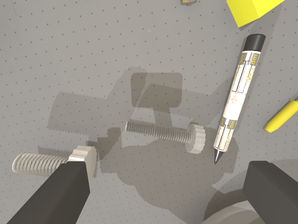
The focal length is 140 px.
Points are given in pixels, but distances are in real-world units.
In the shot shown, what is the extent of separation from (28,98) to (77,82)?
0.055 metres

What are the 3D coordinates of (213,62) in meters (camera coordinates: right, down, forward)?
(0.061, -0.047, 0.132)

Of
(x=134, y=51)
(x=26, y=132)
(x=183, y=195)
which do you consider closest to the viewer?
(x=134, y=51)

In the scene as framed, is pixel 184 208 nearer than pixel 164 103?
No

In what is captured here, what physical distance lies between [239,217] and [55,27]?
0.304 m

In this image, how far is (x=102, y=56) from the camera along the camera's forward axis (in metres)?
0.131

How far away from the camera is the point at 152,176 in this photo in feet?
0.562

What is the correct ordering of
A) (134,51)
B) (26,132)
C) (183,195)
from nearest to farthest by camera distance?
1. (134,51)
2. (26,132)
3. (183,195)

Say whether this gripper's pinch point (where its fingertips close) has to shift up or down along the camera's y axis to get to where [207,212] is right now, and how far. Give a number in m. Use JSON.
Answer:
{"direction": "down", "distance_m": 0.101}

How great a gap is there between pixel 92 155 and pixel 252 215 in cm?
22.1

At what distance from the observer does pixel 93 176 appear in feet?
0.562

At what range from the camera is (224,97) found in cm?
14.2

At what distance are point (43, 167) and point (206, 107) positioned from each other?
170 mm

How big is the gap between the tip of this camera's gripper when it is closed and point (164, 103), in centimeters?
8.2

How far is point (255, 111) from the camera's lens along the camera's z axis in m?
0.147

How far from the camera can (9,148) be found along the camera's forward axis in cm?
16.0

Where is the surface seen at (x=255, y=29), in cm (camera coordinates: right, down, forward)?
(9.5, -7.4, 12.4)

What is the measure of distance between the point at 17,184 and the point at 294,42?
0.340 meters

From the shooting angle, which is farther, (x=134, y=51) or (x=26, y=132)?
(x=26, y=132)

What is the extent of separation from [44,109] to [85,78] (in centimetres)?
5.7

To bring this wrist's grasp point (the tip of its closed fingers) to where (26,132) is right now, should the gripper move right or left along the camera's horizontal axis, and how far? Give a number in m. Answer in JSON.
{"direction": "left", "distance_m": 0.146}

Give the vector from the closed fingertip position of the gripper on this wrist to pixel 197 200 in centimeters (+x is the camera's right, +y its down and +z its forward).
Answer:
(5.5, 8.2, 10.8)

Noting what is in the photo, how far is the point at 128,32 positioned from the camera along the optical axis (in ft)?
0.410

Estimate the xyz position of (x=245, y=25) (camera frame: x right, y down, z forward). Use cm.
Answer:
(8.5, -7.7, 12.3)

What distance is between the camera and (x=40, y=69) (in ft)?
0.440

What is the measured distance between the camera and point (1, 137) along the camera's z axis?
0.156 metres

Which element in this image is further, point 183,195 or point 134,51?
point 183,195
